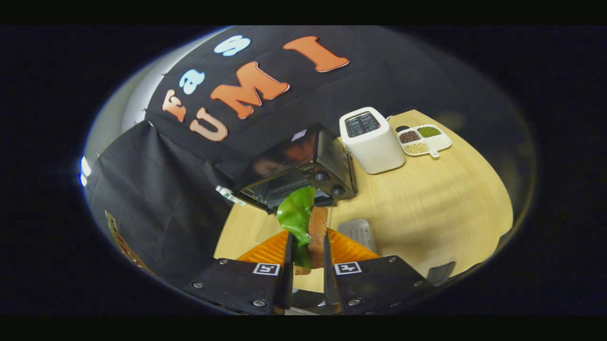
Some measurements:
Input: What's the distance between the table at x=427, y=198 and the surface at x=192, y=154, in m?
Output: 1.592 metres.
Input: Judge whether the white toaster at x=372, y=140 lies more than 0.2 metres away from the camera. Answer yes or no.
Output: Yes.
Input: Need to know if the surface at x=294, y=150 is further from the camera than the table at x=427, y=198. Answer yes or no.
Output: Yes.
Input: Report the depth value at the black toaster oven at x=299, y=173. Answer in m.
Output: 0.352 metres.
Input: Between the surface at x=192, y=154 and the surface at x=257, y=259, which is further from where the shot was taken?
Output: The surface at x=192, y=154.
Input: How far does the surface at x=319, y=186 lie from the point of view of this shot, in m?
Output: 0.382 metres.
